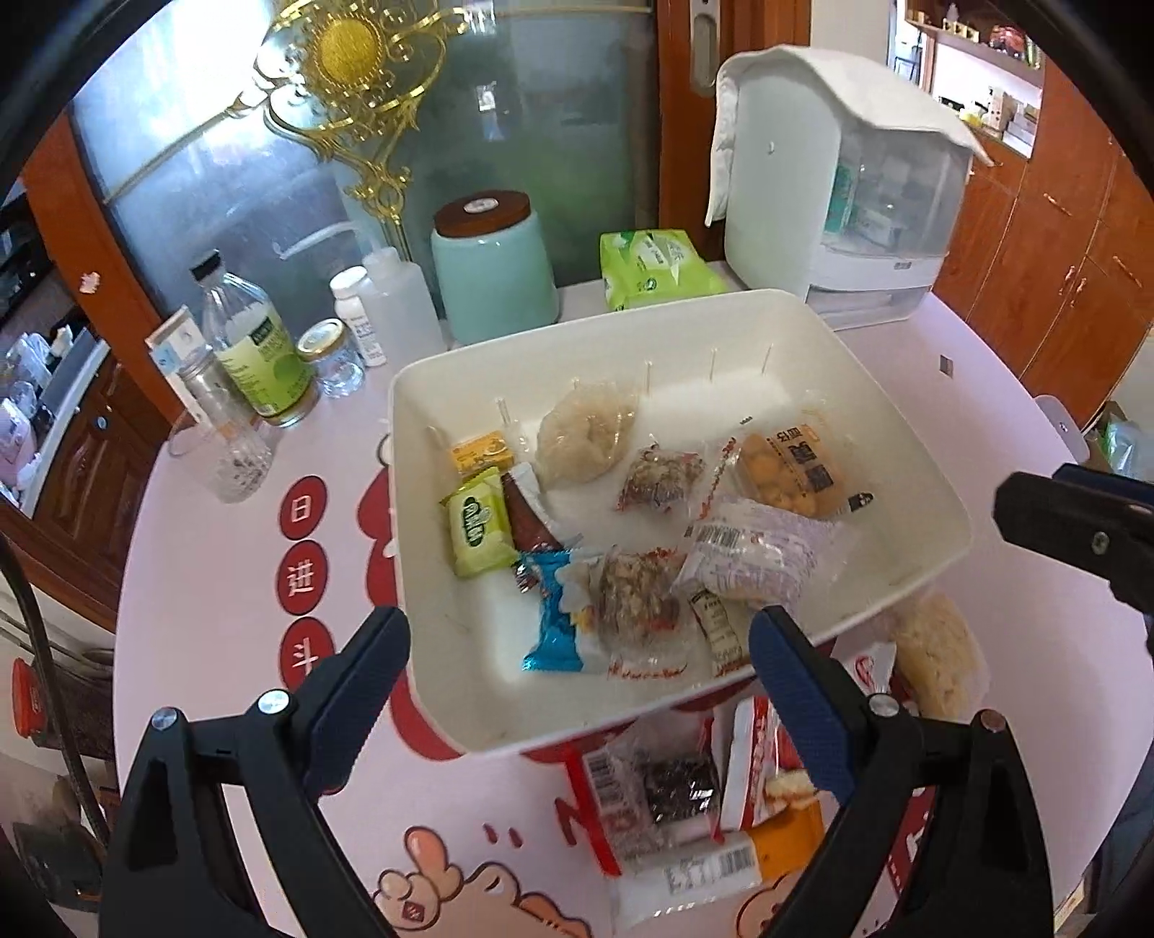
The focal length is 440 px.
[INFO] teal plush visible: NO
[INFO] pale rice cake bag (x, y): 937,642
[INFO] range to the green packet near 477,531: 277 mm
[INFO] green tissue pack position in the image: 655,269
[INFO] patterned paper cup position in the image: not in view
